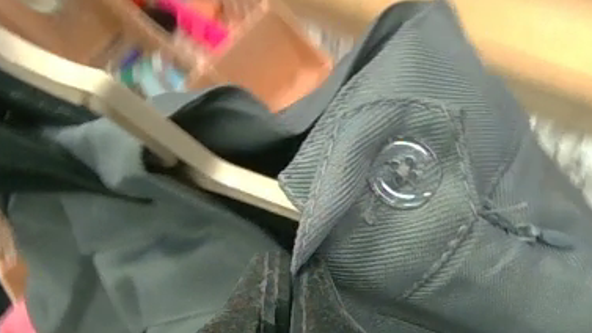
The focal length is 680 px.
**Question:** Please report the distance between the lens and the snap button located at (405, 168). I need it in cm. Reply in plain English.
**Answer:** The distance from the camera to the snap button located at (405, 168) is 15.0 cm.

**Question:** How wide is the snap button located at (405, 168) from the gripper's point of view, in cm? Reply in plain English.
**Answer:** The width of the snap button located at (405, 168) is 1.5 cm.

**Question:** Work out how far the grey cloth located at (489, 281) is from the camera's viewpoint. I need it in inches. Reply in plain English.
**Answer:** The grey cloth located at (489, 281) appears at a camera distance of 5.9 in.

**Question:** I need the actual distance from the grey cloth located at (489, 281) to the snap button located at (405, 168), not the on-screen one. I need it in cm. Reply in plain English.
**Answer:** The direct distance between the grey cloth located at (489, 281) and the snap button located at (405, 168) works out to 3.1 cm.

